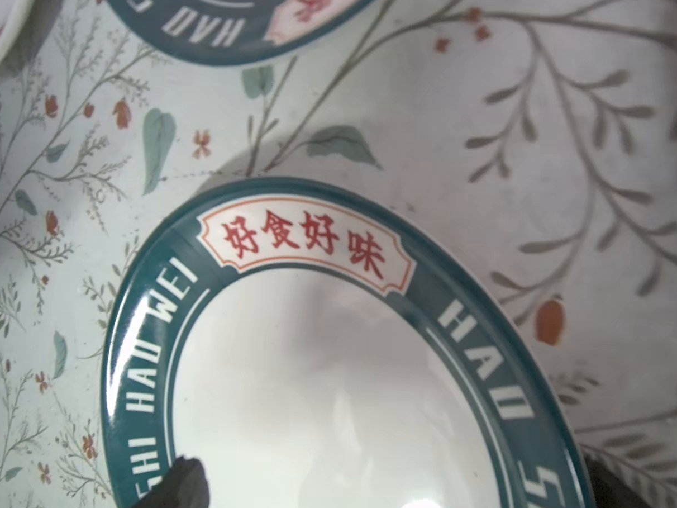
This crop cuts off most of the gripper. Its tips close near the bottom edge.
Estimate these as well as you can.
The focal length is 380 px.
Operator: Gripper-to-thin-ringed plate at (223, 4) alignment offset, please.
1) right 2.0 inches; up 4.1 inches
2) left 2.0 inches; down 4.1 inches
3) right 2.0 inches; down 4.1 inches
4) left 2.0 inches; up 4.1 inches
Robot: 4
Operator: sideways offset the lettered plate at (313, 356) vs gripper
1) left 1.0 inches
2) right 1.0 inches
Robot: 1
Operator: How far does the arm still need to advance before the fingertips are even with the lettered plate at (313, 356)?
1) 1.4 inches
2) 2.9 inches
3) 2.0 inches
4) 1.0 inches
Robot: 1
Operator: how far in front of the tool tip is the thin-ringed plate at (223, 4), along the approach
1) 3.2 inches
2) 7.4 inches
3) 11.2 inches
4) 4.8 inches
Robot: 1
